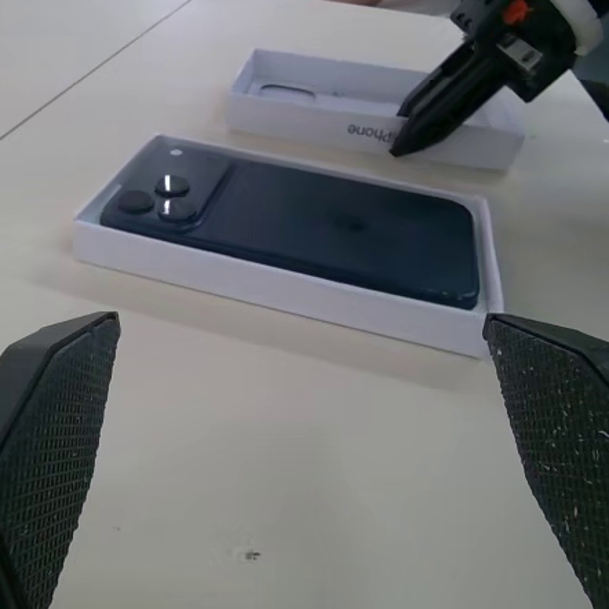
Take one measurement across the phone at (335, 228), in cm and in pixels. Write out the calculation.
Physical size ≈ 16.3 cm
Edges: (122, 182), (478, 259)
Size in pixels = √((478 - 122)² + (259 - 182)²) = 364 px
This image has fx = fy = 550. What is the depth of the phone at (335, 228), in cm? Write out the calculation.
Depth = focal length · physical size / size in pixels = 550 · 16.3 / 364 = 24.6 cm
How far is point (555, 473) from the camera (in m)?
0.08
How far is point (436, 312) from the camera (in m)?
0.21
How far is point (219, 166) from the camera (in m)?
0.27
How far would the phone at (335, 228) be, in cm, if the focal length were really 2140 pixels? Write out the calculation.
Depth = focal length · physical size / size in pixels = 2140 · 16.3 / 364 = 95.8 cm
